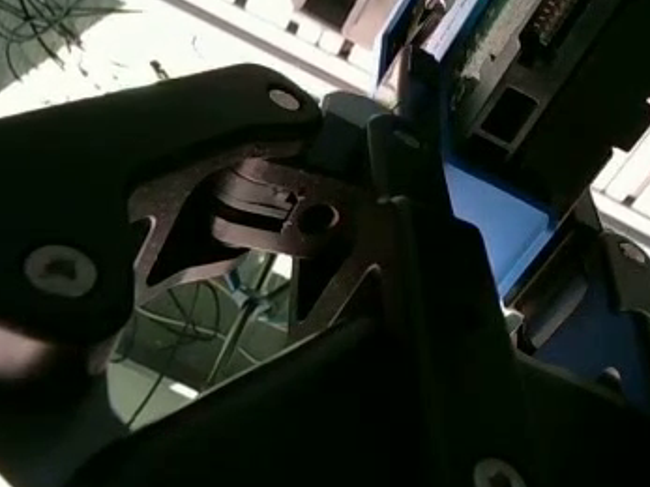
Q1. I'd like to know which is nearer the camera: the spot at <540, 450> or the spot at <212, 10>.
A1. spot at <540, 450>

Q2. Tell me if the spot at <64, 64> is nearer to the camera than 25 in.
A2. No.

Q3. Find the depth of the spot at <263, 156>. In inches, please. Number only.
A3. 4.2

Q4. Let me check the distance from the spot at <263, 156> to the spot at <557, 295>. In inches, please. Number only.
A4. 2.3

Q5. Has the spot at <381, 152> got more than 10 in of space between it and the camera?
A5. No.

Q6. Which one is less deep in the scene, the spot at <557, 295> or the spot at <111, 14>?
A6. spot at <557, 295>

